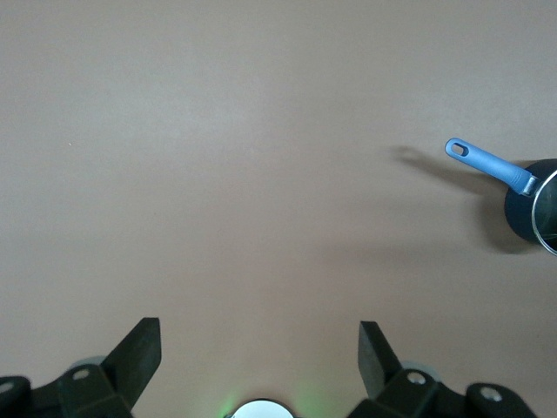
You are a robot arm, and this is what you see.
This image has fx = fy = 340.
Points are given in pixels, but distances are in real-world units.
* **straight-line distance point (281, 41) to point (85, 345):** 72.8 centimetres.
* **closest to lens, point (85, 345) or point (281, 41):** Point (281, 41).
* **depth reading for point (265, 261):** 66.6 centimetres.
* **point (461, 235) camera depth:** 64.3 centimetres.
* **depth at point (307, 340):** 69.0 centimetres.
